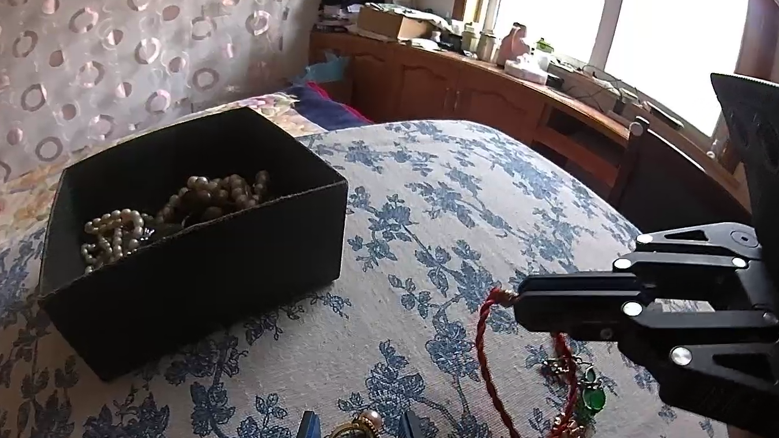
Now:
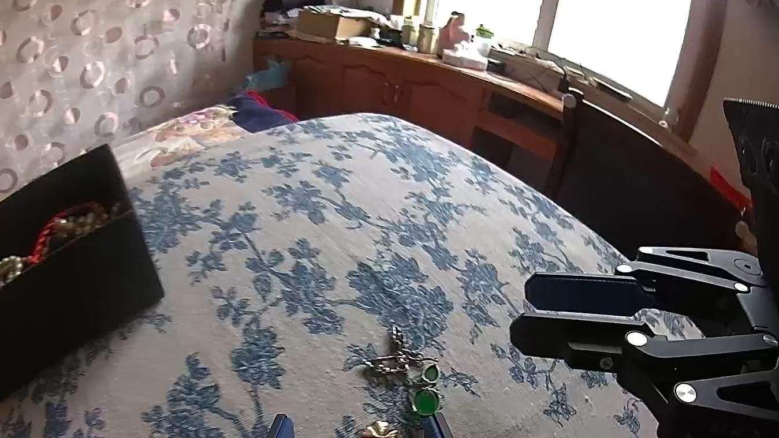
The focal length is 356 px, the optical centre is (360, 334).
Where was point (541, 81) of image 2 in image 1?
[597, 101]
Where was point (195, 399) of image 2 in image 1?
[398, 387]
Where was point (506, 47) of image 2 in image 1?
[564, 63]
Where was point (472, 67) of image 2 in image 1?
[532, 81]
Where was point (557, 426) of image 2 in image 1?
[666, 425]
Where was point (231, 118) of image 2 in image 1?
[293, 106]
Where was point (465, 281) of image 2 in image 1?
hidden
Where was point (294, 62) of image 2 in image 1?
[353, 57]
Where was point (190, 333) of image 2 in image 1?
[376, 320]
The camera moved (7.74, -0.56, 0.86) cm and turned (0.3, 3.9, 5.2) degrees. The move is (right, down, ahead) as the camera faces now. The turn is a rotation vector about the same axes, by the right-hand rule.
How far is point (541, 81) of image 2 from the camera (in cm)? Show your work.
Match in image 1: (597, 101)
Lens distortion: too large to triangulate
Depth: about 102.3 cm
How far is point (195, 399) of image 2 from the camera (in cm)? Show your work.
Match in image 1: (398, 387)
Lens distortion: too large to triangulate
Depth: about 13.7 cm
